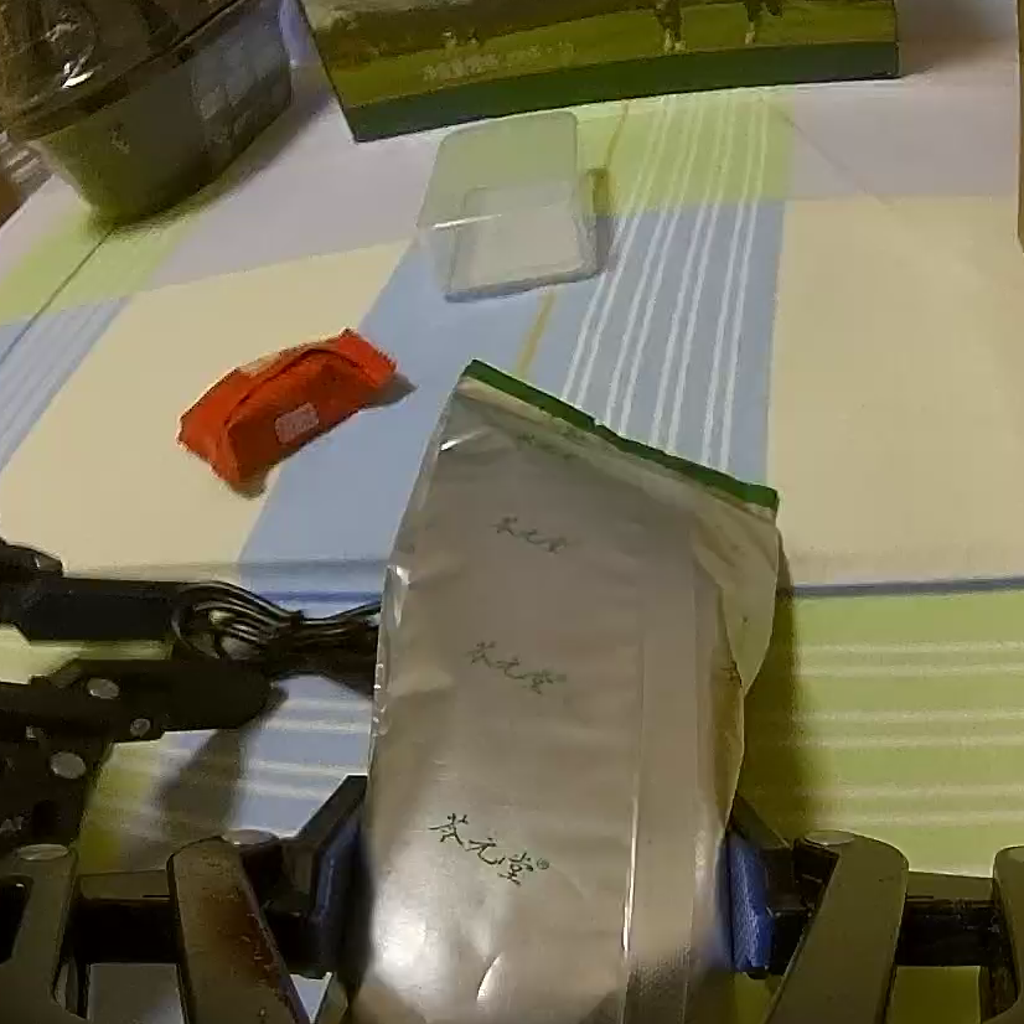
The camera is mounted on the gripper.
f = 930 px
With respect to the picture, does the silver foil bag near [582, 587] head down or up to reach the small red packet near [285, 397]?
Up.

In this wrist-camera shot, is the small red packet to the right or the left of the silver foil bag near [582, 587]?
Left.

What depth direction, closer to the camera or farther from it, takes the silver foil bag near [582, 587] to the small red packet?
Farther.

